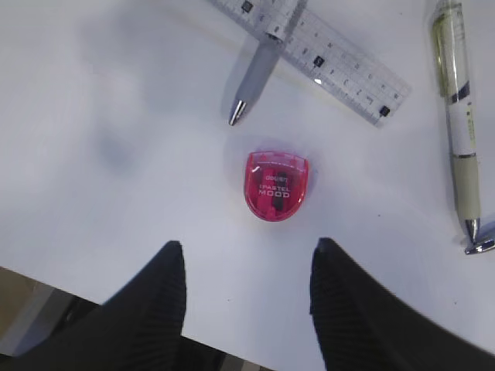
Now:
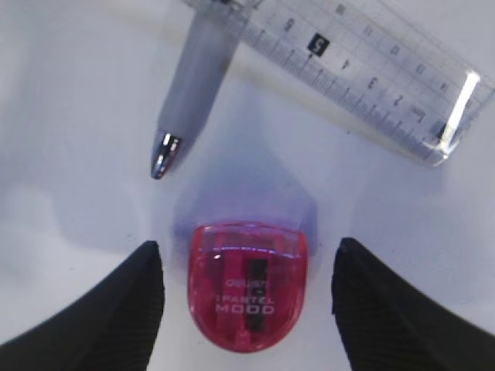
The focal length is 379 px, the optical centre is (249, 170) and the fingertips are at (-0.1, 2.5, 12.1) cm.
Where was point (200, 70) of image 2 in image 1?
[260, 69]
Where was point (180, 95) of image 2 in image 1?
[249, 80]
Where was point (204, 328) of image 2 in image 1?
[251, 205]
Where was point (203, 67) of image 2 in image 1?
[261, 68]
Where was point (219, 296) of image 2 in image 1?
[261, 185]
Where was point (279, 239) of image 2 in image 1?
[294, 161]
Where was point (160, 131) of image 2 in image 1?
[236, 99]
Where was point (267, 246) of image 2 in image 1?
[287, 163]
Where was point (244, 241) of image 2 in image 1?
[275, 160]
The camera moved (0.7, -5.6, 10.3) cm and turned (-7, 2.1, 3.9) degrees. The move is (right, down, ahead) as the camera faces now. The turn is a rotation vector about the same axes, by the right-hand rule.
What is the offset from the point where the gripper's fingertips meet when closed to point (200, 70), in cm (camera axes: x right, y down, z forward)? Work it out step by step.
Match in image 1: (260, 69)
Lens distortion: small
With the camera's turn undone = (260, 69) rotated by (7, -2.1, -3.9) degrees = (237, 17)
Disparity in y = 17 - 70 = -53 px
Pixels from centre = 17 - 170 = -153 px
Depth = (focal length * move down - pixels from centre * move ahead) / disparity = (379 * (-5.6) - (-153) * 10.3) / (-53) = (-2122.4 - (-1575.9)) / (-53) = -546.5 / (-53) = 10.3 cm
Right of the camera = (x - centre x) * depth / focal length = (200 - 249) * 10.3 / 379 = -1.3 cm
Down from the camera = (y - centre y) * depth / focal length = (70 - 170) * 10.3 / 379 = -2.7 cm
From the fingertips = (right, down, depth) - fingertips = (-1.3, -2.7, 10.3) - (-0.1, 2.5, 12.1) = (-1.2, -5.2, -1.8) cm
If I closed now, would that point be between the fingertips? no
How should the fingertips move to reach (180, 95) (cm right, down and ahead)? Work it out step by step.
Match in image 1: (249, 80)
Lens distortion: small
With the camera's turn undone = (249, 80) rotated by (7, -2.1, -3.9) degrees = (227, 30)
Disparity in y = 30 - 95 = -65 px
Pixels from centre = 30 - 170 = -140 px
Depth = (focal length * move down - pixels from centre * move ahead) / disparity = (379 * (-5.6) - (-140) * 10.3) / (-65) = (-2122.4 - (-1442)) / (-65) = -680.4 / (-65) = 10.5 cm
Right of the camera = (x - centre x) * depth / focal length = (180 - 249) * 10.5 / 379 = -1.9 cm
Down from the camera = (y - centre y) * depth / focal length = (95 - 170) * 10.5 / 379 = -2.1 cm
From the fingertips = (right, down, depth) - fingertips = (-1.9, -2.1, 10.5) - (-0.1, 2.5, 12.1) = (-1.8, -4.6, -1.6) cm
If I closed now, would that point be between the fingertips? no
